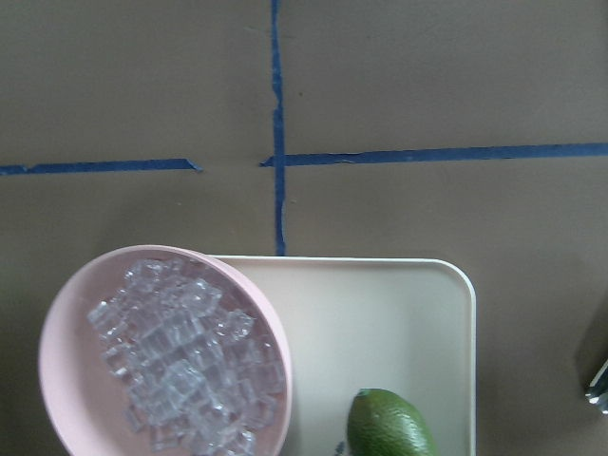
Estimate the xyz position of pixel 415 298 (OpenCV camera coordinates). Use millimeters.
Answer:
(94, 61, 373)

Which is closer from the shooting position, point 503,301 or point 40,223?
point 503,301

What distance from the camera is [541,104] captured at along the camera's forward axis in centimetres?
35.1

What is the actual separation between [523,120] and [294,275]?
23.0cm

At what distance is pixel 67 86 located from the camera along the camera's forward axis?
17.15 inches

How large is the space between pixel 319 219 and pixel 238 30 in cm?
18.6

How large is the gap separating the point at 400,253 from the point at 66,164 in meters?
0.338

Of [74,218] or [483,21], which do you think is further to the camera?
[74,218]

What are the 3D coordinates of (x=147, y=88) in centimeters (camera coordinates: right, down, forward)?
(-15.0, -13.1, 41.9)

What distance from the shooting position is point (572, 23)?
1.126 feet

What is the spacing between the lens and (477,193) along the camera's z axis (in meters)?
0.364

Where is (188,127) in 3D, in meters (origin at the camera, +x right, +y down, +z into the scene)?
(-0.110, -0.093, 0.413)

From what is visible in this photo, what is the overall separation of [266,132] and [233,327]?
174 mm

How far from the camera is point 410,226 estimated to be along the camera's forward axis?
376 mm

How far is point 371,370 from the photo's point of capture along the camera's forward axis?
0.383 meters

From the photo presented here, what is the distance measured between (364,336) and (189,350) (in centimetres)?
14.8

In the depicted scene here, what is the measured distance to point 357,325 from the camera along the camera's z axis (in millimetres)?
384

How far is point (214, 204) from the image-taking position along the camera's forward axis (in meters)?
0.412

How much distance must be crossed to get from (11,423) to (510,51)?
610 millimetres

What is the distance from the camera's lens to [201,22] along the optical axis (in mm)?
404

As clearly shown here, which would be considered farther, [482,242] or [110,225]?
[110,225]
